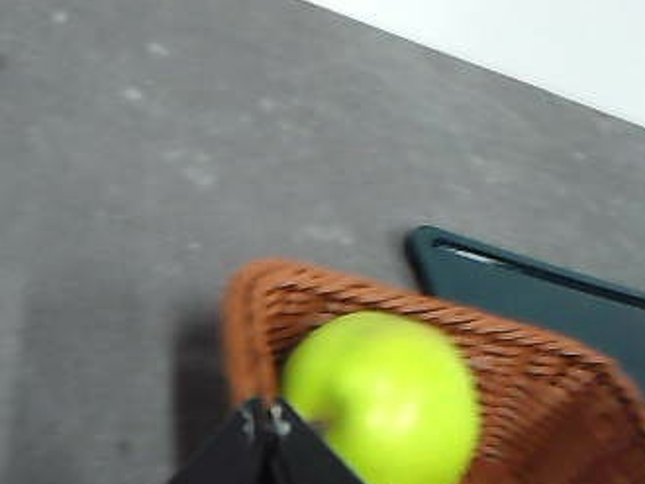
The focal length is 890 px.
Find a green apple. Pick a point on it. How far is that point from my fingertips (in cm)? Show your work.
Where the fingertips would meet: at (272, 461), depth ≈ 12.3 cm
Green apple: at (387, 408), depth ≈ 28.0 cm
Ahead = object depth - fingertip depth = 28.0 - 12.3 = 15.7 cm
Right of the fingertips ≈ 3.7 cm
Down from the fingertips ≈ 2.1 cm
Straight-line distance = sqrt(ahead^2 + right^2 + down^2) = sqrt(15.7^2 + 3.7^2 + 2.1^2) = 16.3 cm
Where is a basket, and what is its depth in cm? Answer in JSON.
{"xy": [545, 445], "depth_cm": 39.0}
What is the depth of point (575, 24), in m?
0.848
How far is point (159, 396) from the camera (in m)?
0.351
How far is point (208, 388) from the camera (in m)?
0.366
